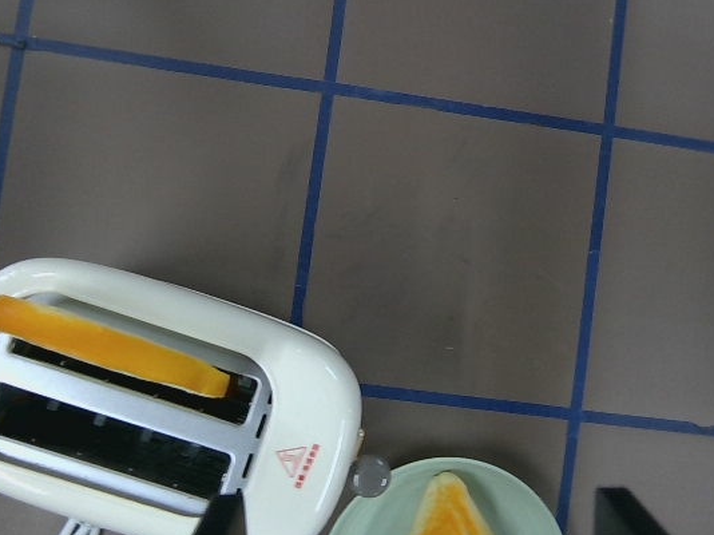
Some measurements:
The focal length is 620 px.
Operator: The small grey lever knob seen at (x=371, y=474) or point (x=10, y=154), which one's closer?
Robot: the small grey lever knob seen at (x=371, y=474)
